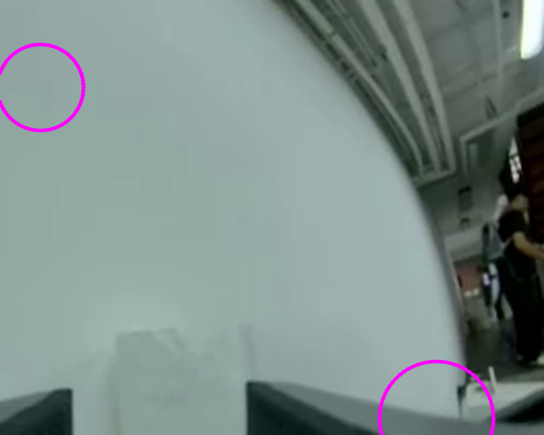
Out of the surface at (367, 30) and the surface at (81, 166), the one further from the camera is the surface at (367, 30).
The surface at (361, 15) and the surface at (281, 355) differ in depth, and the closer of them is the surface at (281, 355).
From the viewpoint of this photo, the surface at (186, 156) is 0.32m away.
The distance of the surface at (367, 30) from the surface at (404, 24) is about 0.24m.
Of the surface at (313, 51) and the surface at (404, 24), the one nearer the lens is the surface at (313, 51).
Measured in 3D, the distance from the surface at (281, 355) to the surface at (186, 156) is 0.25m.
